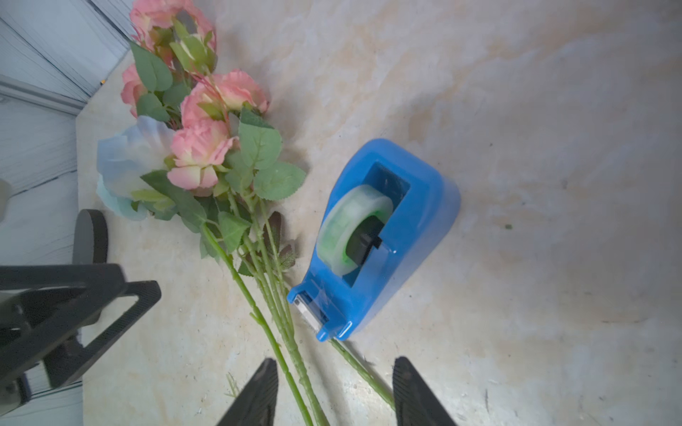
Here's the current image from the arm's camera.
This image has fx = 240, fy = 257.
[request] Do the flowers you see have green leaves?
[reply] Yes, they do.
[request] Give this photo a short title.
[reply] Tape dispenser beside artificial-looking flowers
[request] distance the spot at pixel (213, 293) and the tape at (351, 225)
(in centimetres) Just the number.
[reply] 22.9
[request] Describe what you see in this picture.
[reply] A blue tape dispenser sits on a pale, mottled surface beside pink and pale blue flowers with long green stems, with dark gripper fingers at the bottom edge and a black object on the left.
